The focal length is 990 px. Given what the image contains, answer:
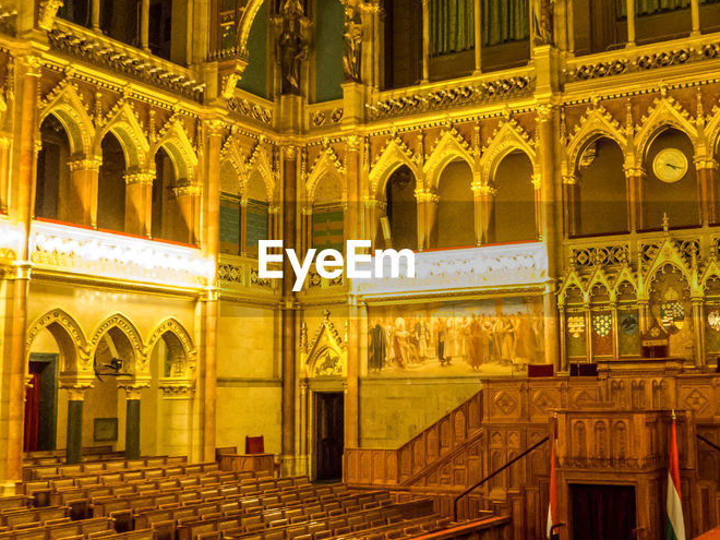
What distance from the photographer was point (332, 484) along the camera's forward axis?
773 inches

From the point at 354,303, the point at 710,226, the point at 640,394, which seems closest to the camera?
the point at 640,394

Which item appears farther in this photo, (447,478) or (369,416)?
(369,416)

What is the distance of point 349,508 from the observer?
14887mm

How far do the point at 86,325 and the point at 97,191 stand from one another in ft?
9.15

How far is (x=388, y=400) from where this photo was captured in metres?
20.7

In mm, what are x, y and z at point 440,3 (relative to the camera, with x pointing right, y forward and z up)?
(1800, 21938, 5944)

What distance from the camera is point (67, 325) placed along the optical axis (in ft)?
58.5

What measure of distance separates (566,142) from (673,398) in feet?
22.1

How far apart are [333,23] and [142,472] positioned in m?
11.4

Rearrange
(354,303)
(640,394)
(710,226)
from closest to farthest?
(640,394) → (710,226) → (354,303)

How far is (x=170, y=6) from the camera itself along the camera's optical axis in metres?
21.1

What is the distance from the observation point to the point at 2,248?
16.4 m

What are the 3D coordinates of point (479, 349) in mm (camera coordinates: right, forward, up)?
(2410, 19774, -1599)

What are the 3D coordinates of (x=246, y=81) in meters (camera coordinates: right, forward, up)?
(-2.53, 22.28, 4.22)

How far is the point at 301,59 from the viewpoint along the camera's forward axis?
22.4 meters

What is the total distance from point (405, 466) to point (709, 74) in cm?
915

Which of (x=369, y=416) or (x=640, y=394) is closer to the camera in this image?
(x=640, y=394)

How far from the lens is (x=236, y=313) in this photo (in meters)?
21.2

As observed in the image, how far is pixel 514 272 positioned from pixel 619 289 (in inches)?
83.5

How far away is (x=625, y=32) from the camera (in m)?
19.9

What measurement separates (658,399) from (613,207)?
20.6ft
